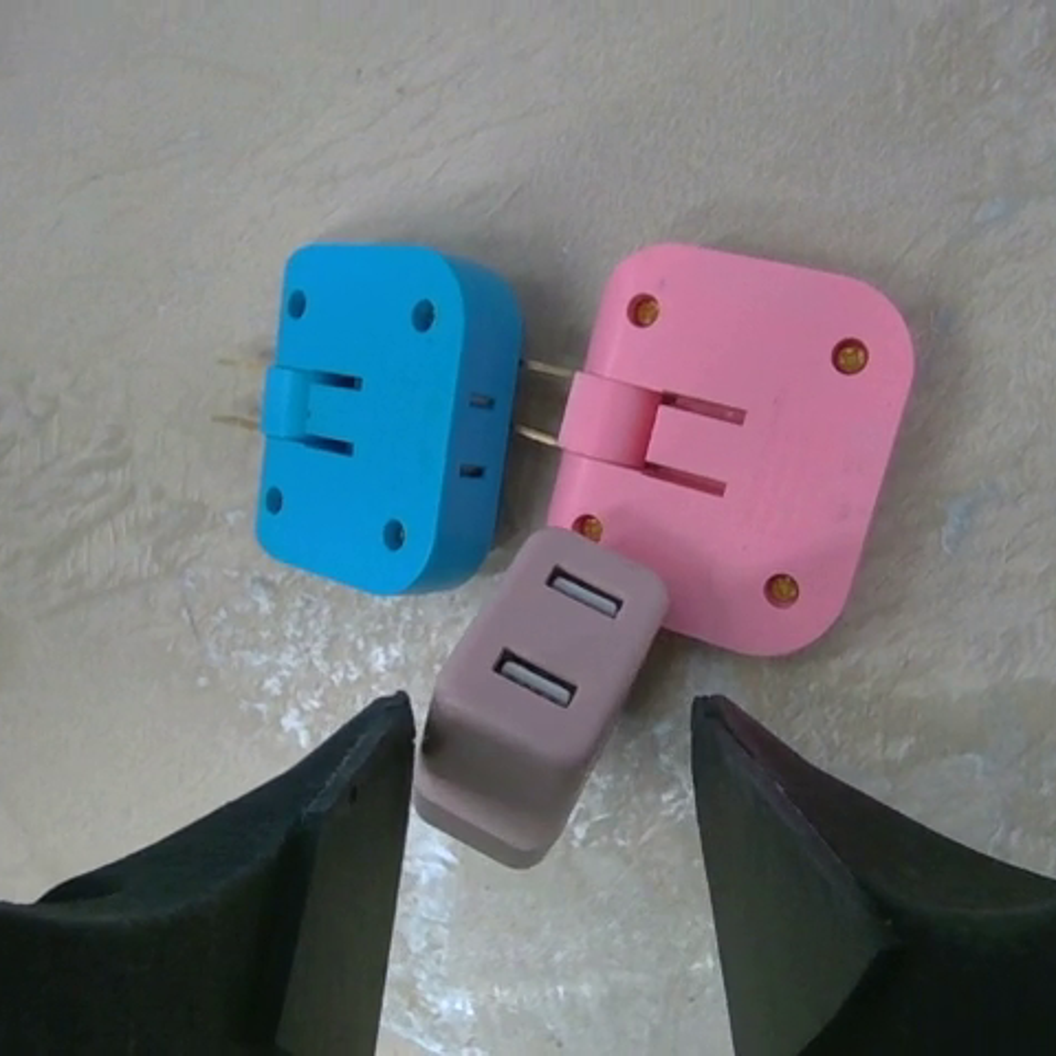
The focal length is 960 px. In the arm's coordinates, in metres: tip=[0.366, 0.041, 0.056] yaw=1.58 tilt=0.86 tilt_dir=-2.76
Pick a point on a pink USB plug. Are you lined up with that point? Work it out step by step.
Pink USB plug: pixel (544, 661)
Going straight down, the gripper lands at: (553, 710)
Offset right in the image ≈ 0.004 m
Offset up in the image ≈ 0.010 m
Image right, in the arm's axes = (cos(yaw), sin(yaw)) = (cos(1.58), sin(1.58)) = (-0.009, 1.000)
Image up, in the arm's axes = (-sin(yaw), cos(yaw)) = (-1.000, -0.009)
Move = offset right × image right + offset up × image up = 0.004 × (-0.009, 1.000) + 0.010 × (-1.000, -0.009) = (-0.010, 0.004) m
Goal = tip + move = (0.366, 0.041) + (-0.010, 0.004) = (0.356, 0.045) m
Distance to move = √((-0.010)² + 0.004²) = 0.011 m
Lined up (within 0.02 m)? 0.011 < 0.02, so yes
